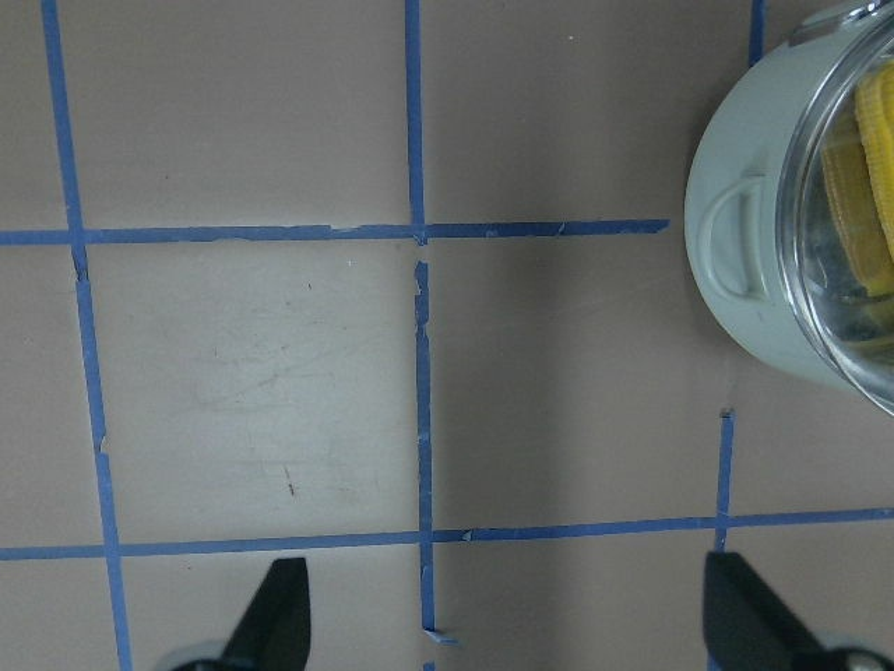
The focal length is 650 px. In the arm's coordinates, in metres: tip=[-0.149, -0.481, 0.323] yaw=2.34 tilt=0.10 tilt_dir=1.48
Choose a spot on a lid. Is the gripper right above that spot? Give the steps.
Lid: at (836, 185)
Spot straight below the gripper: (439, 337)
Offset right in the image ≈ 0.276 m
Offset up in the image ≈ 0.106 m
Image right, in the arm's axes = (cos(yaw), sin(yaw)) = (cos(2.34), sin(2.34)) = (-0.696, 0.718)
Image up, in the arm's axes = (-sin(yaw), cos(yaw)) = (-0.718, -0.696)
Move = offset right × image right + offset up × image up = 0.276 × (-0.696, 0.718) + 0.106 × (-0.718, -0.696) = (-0.268, 0.124) m
Target = tip + move = (-0.149, -0.481) + (-0.268, 0.124) = (-0.417, -0.357) m
Distance to move = √((-0.268)² + 0.124²) = 0.295 m
Lined up (within 0.02 m)? 0.295 ≥ 0.02, so no
